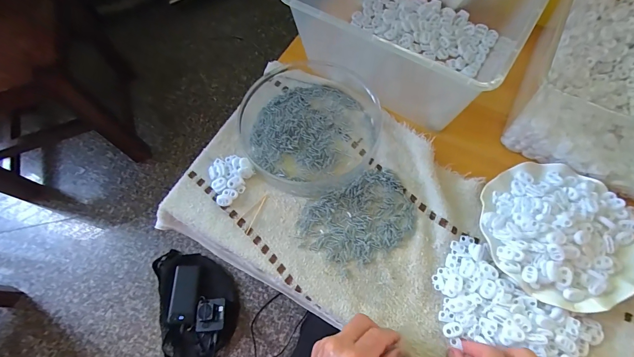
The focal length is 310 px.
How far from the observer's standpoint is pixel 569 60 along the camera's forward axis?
446 mm

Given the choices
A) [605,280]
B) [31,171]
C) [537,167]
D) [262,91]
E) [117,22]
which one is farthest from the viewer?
[117,22]

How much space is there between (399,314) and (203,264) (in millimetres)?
666

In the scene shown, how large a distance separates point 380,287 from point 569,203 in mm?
258

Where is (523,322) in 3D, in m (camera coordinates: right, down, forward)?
(0.231, 0.161, 0.346)

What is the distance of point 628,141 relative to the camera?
445mm

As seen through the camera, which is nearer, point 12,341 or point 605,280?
point 605,280

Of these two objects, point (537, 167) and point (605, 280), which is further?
point (537, 167)

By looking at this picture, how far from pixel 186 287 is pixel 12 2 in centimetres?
75.0

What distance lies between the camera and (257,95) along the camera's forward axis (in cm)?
49.9

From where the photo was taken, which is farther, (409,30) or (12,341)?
(12,341)

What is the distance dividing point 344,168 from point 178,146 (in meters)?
0.82

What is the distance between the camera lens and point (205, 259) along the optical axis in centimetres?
89.0

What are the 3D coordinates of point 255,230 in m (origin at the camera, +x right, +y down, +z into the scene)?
(-0.084, 0.071, 0.422)

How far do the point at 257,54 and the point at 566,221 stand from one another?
1154mm

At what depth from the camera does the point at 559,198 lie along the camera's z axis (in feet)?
1.28

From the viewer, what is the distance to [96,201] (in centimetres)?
97.2

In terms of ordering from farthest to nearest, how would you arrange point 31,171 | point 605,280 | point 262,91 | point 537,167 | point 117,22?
1. point 117,22
2. point 31,171
3. point 262,91
4. point 537,167
5. point 605,280

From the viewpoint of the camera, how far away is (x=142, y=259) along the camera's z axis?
904 millimetres

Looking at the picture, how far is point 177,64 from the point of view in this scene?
1.19m

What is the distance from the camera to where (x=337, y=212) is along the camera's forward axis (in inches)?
16.72

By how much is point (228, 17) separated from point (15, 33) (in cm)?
72.8

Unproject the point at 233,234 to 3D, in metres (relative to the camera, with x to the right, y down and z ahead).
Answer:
(-0.113, 0.076, 0.420)
